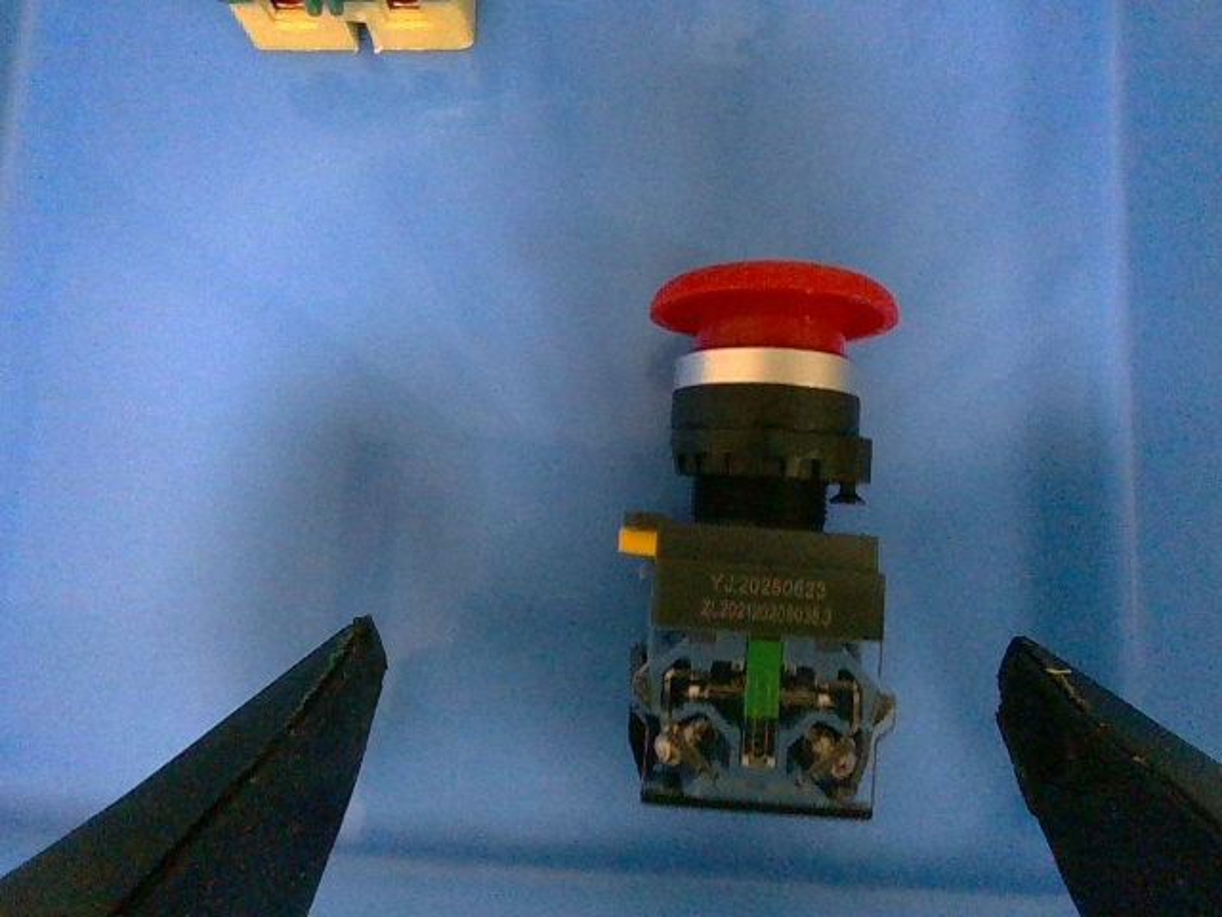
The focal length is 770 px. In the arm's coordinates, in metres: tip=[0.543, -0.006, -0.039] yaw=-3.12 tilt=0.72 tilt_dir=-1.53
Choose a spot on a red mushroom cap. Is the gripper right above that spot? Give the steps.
Red mushroom cap: at (772, 304)
Where the gripper would land: (676, 630)
Offset right in the image ≈ 0.012 m
Offset up in the image ≈ 0.044 m
Image right, in the arm's axes = (cos(yaw), sin(yaw)) = (cos(-3.12), sin(-3.12)) = (-1.000, -0.022)
Image up, in the arm's axes = (-sin(yaw), cos(yaw)) = (0.022, -1.000)
Move = offset right × image right + offset up × image up = 0.012 × (-1.000, -0.022) + 0.044 × (0.022, -1.000) = (-0.011, -0.044) m
Target = tip + move = (0.543, -0.006) + (-0.011, -0.044) = (0.532, -0.050) m
Distance to move = √((-0.011)² + (-0.044)²) = 0.045 m
Lined up (within 0.02 m)? 0.045 ≥ 0.02, so no
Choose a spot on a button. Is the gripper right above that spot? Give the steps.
Button: at (764, 554)
Where the gripper would land: (676, 630)
Offset right in the image ≈ 0.011 m
Offset up in the image ≈ 0.010 m
Image right, in the arm's axes = (cos(yaw), sin(yaw)) = (cos(-3.12), sin(-3.12)) = (-1.000, -0.022)
Image up, in the arm's axes = (-sin(yaw), cos(yaw)) = (0.022, -1.000)
Move = offset right × image right + offset up × image up = 0.011 × (-1.000, -0.022) + 0.010 × (0.022, -1.000) = (-0.011, -0.010) m
Target = tip + move = (0.543, -0.006) + (-0.011, -0.010) = (0.532, -0.016) m
Distance to move = √((-0.011)² + (-0.010)²) = 0.015 m
Lined up (within 0.02 m)? 0.015 < 0.02, so yes
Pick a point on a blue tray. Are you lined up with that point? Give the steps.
Blue tray: at (285, 383)
Where the gripper would land: (676, 630)
Offset right in the image ≈ -0.069 m
Offset up in the image ≈ 0.043 m
Image right, in the arm's axes = (cos(yaw), sin(yaw)) = (cos(-3.12), sin(-3.12)) = (-1.000, -0.022)
Image up, in the arm's axes = (-sin(yaw), cos(yaw)) = (0.022, -1.000)
Move = offset right × image right + offset up × image up = -0.069 × (-1.000, -0.022) + 0.043 × (0.022, -1.000) = (0.070, -0.041) m
Target = tip + move = (0.543, -0.006) + (0.070, -0.041) = (0.613, -0.047) m
Distance to move = √(0.070² + (-0.041)²) = 0.081 m
Lined up (within 0.02 m)? 0.081 ≥ 0.02, so no
